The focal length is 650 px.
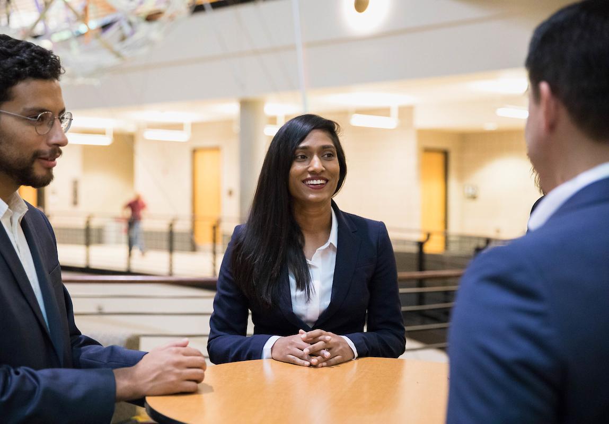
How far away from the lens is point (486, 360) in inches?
30.6

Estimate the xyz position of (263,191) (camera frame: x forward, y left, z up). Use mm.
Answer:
(2408, 154, 78)

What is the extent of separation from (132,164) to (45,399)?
65.4 ft

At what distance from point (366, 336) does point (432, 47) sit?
7.29m

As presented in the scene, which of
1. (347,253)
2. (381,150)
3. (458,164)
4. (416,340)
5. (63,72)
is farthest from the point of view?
(458,164)

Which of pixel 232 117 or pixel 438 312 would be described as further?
pixel 232 117

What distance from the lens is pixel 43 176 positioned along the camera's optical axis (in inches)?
63.1

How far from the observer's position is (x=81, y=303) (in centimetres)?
1068

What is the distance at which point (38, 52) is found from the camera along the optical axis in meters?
1.62

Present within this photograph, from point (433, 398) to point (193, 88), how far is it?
1102cm

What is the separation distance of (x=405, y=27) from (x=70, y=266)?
8.74m

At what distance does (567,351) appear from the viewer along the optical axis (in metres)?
0.75

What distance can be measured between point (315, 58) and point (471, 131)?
7049 mm

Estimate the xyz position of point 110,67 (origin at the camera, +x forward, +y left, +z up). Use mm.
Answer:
(8445, 2534, 1893)

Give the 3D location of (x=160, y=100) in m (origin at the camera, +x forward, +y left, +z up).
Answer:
(12.65, 2.81, 2.18)

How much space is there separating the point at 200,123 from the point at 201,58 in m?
4.97

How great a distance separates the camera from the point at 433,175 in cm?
1573

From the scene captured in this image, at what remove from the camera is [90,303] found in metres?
10.8

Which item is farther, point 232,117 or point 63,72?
point 232,117

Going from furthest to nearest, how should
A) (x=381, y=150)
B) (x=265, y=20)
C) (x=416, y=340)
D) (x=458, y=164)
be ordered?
(x=458, y=164) > (x=381, y=150) > (x=265, y=20) > (x=416, y=340)

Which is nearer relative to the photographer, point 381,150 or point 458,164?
point 381,150

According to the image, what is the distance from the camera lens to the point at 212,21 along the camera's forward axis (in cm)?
1132

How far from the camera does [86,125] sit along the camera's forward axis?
1741 cm
